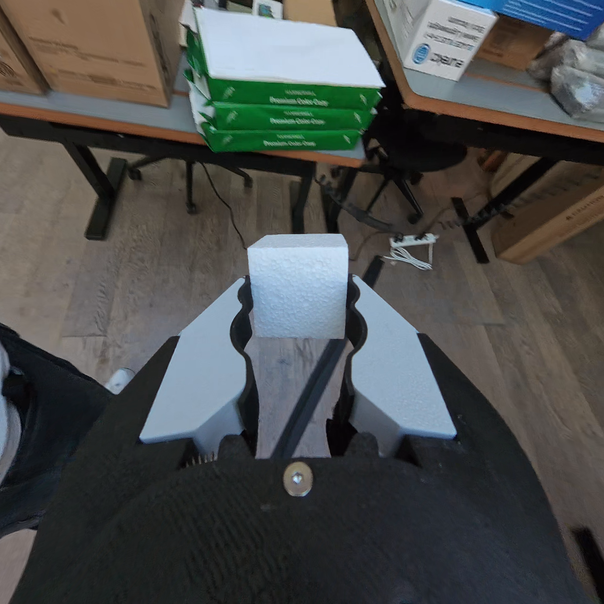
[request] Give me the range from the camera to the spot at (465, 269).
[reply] 1684 mm
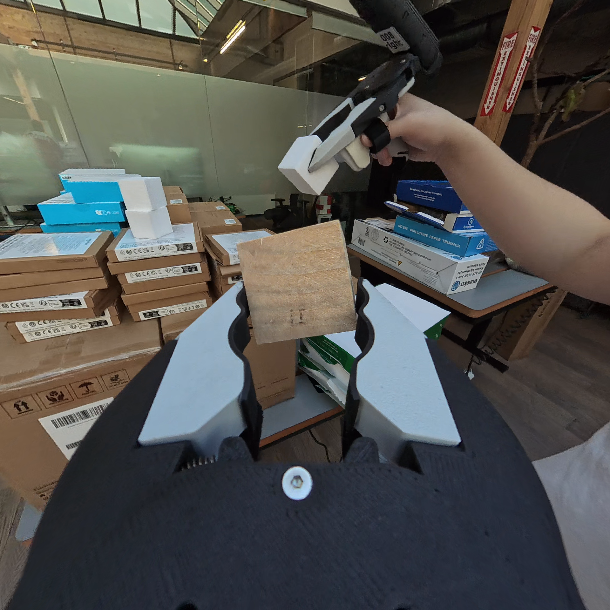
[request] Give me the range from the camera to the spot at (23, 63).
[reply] 1647 mm
